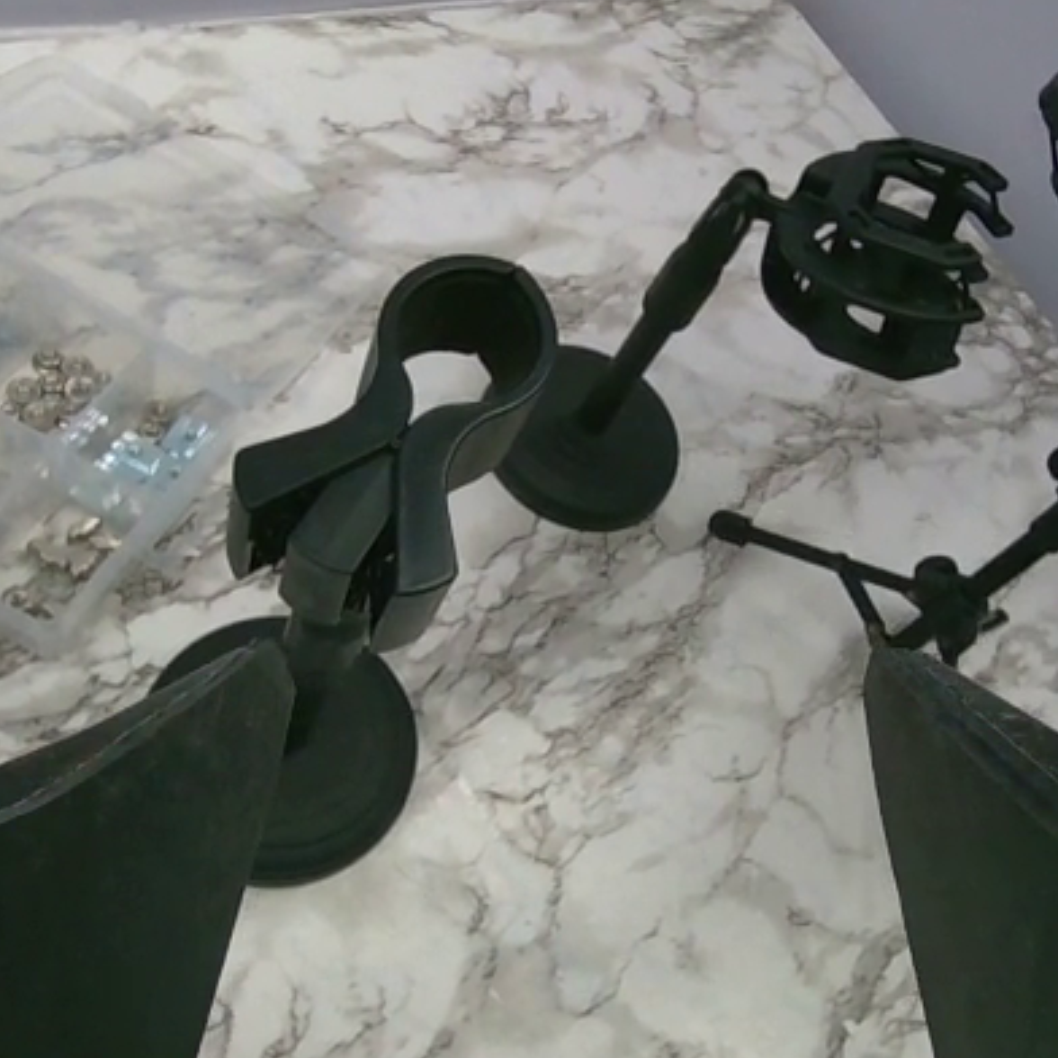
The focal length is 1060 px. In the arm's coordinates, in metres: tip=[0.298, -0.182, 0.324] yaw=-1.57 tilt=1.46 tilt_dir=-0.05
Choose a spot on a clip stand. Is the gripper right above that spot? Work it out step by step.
Clip stand: at (341, 500)
Where the gripper would land: (293, 1016)
Gap right in the image ≈ -0.031 m (measured parallel to the ground, though from here the point appears right of the landing spot)
Gap up in the image ≈ 0.069 m
Image right, in the arm's axes = (cos(yaw), sin(yaw)) = (cos(-1.57), sin(-1.57)) = (0.001, -1.000)
Image up, in the arm's axes = (-sin(yaw), cos(yaw)) = (1.000, 0.001)
Move = gap right × image right + gap up × image up = -0.031 × (0.001, -1.000) + 0.069 × (1.000, 0.001) = (0.069, 0.031) m
New position = tip + move = (0.298, -0.182) + (0.069, 0.031) = (0.367, -0.151) m
Distance to move = √(0.069² + 0.031²) = 0.076 m
Lined up (within 0.02 m)? 0.076 ≥ 0.02, so no
